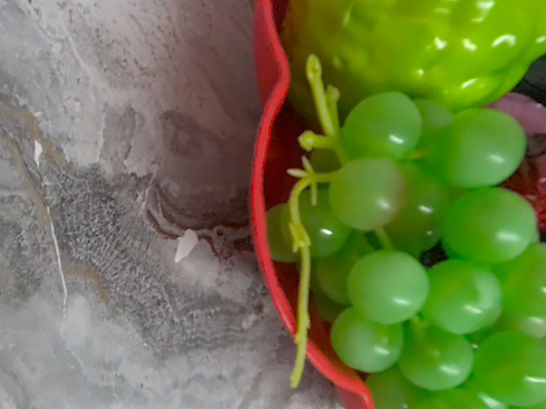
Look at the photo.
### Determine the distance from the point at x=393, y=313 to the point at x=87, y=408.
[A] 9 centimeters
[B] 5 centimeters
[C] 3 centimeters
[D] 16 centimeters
A

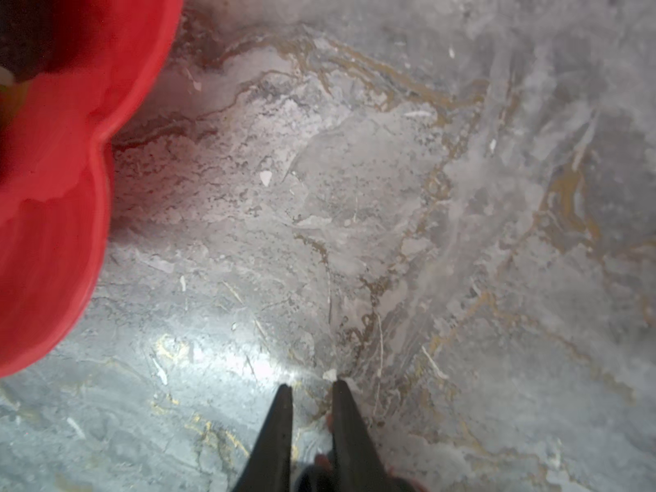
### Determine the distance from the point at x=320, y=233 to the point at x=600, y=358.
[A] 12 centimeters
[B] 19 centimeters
A

